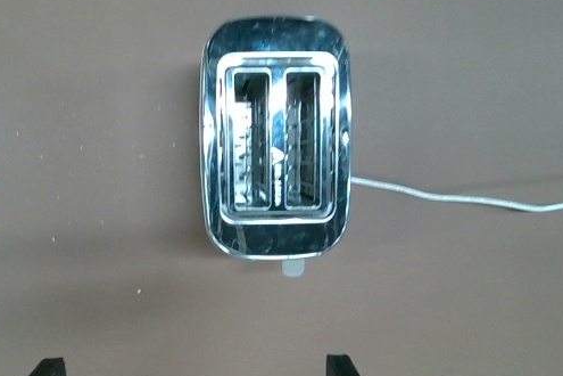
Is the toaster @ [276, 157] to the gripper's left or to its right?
right

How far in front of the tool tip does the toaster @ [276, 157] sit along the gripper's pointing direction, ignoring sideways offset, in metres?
0.293

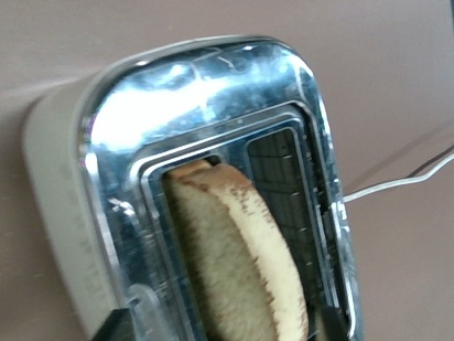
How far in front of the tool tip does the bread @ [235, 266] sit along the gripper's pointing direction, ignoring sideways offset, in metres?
0.035

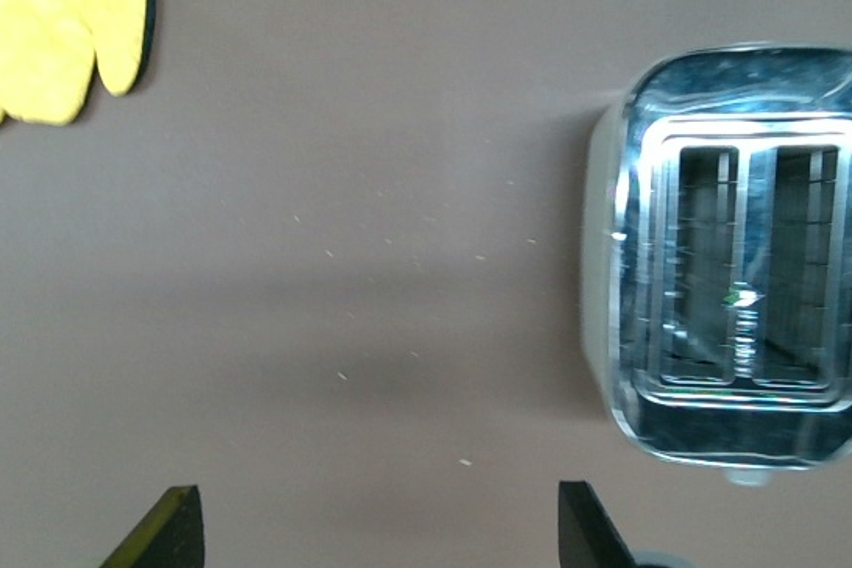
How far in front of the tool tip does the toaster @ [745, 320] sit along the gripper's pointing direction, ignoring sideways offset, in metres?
0.188

